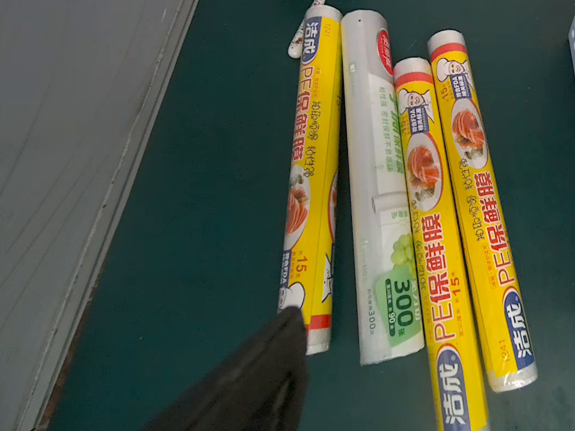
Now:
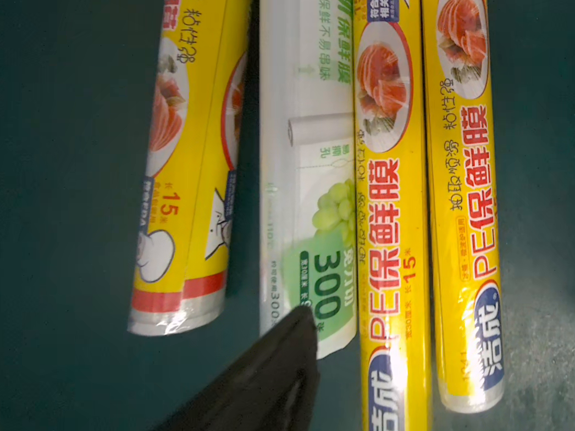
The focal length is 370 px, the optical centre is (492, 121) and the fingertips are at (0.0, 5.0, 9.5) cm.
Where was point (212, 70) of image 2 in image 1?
[322, 179]
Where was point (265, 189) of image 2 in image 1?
[359, 244]
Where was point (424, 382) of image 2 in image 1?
[476, 370]
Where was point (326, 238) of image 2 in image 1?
[400, 270]
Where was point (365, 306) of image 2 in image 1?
[428, 318]
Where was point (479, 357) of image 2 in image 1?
[512, 342]
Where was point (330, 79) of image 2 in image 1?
[392, 171]
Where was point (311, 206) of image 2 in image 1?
[389, 249]
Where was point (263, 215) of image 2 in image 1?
[358, 262]
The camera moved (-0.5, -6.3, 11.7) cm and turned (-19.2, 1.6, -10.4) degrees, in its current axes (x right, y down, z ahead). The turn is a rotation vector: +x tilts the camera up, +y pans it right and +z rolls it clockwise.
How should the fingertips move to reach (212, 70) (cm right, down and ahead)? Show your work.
Same point in image 1: (322, 179)
Lens distortion: small
With the camera's turn undone = (322, 179) rotated by (19.2, -1.6, 10.4) degrees = (310, 20)
Disparity in x = 310 - 212 = 98 px
Pixels from centre = 310 - 492 = -182 px
Depth = (focal length * move right - pixels from centre * move ahead) / disparity = (370 * (-0.5) - (-182) * 11.7) / 98 = (-185 - (-2129.4)) / 98 = 1944.4 / 98 = 19.8 cm
Right of the camera ≈ -15.0 cm
Down from the camera ≈ -2.5 cm
From the fingertips = (right, down, depth) - fingertips = (-15.0, -2.5, 19.8) - (0.0, 5.0, 9.5) = (-15.0, -7.5, 10.3) cm
Between the fingers? no
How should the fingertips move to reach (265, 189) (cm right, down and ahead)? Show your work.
Same point in image 1: (359, 244)
Lens distortion: small, but non-square pixels can throw off triangulation
Estimated depth ≈ 18.8 cm
Right of the camera ≈ -11.5 cm
Down from the camera ≈ 3.3 cm
From the fingertips = (right, down, depth) - fingertips = (-11.5, 3.3, 18.8) - (0.0, 5.0, 9.5) = (-11.5, -1.7, 9.3) cm
Between the fingers? no
